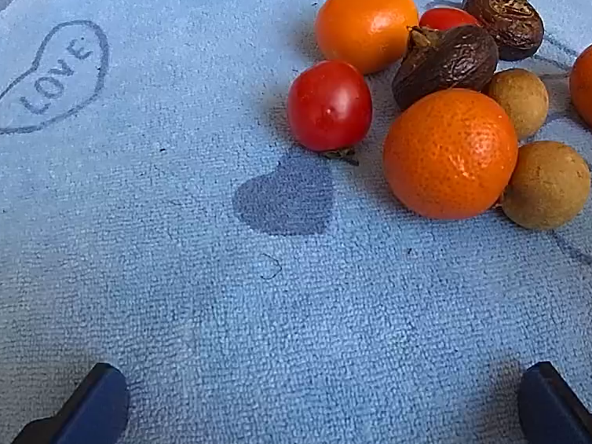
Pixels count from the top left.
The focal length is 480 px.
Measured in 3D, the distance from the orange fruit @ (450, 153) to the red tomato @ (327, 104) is 4 centimeters.
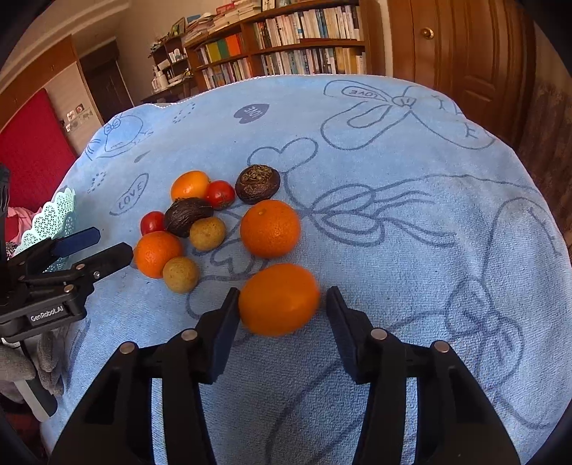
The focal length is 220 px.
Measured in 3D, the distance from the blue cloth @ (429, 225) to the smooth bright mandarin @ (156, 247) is 20 centimeters.
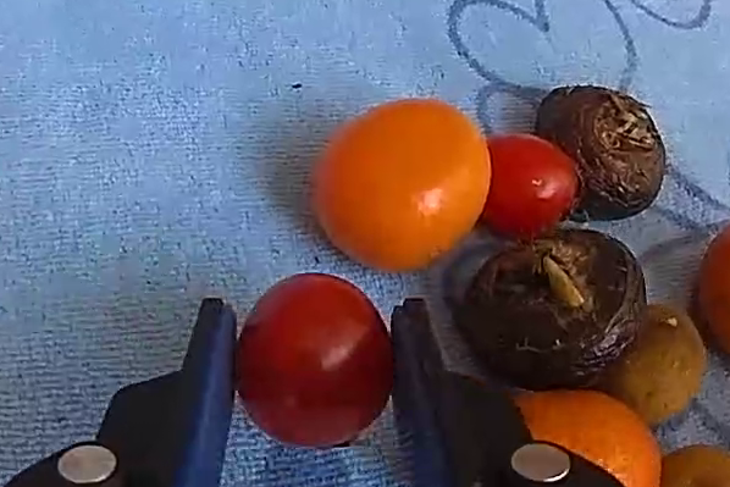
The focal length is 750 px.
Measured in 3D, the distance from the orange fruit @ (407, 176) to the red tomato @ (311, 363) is 6 centimeters.
